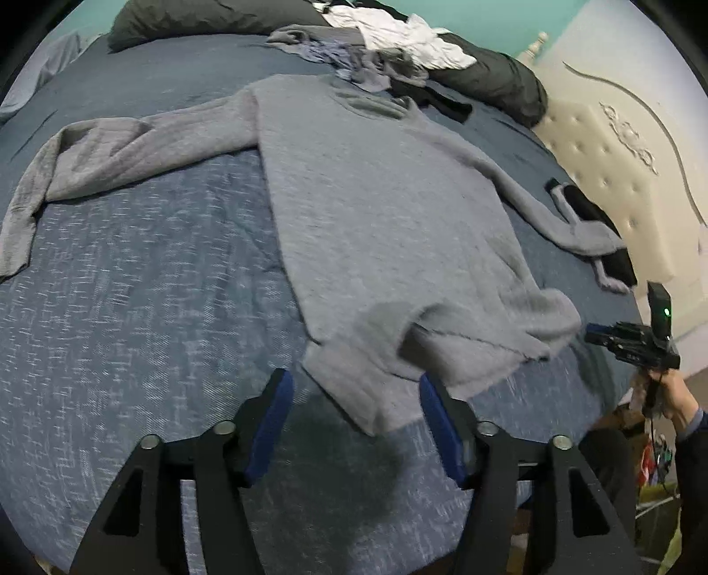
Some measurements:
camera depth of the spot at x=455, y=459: 2.6 inches
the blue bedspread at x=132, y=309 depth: 6.4 inches
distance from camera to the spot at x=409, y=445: 7.6 inches
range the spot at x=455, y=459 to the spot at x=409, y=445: 5.7 inches
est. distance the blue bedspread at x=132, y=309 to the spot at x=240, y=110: 10.7 inches
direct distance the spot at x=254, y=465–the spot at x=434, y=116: 29.1 inches
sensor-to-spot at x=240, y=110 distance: 10.3 inches
